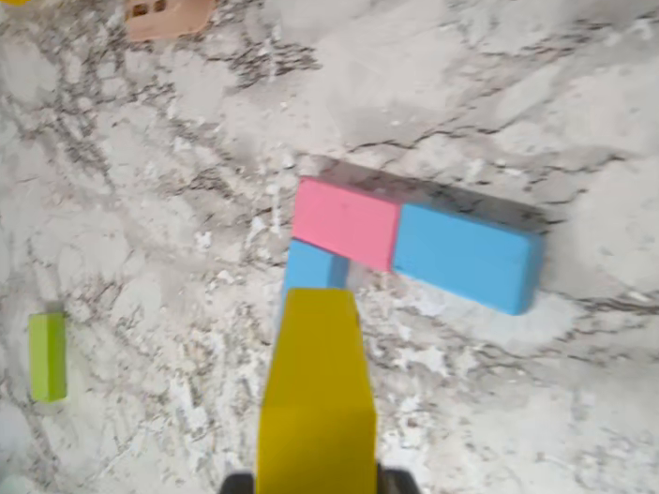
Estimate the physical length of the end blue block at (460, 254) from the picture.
5.8 centimetres
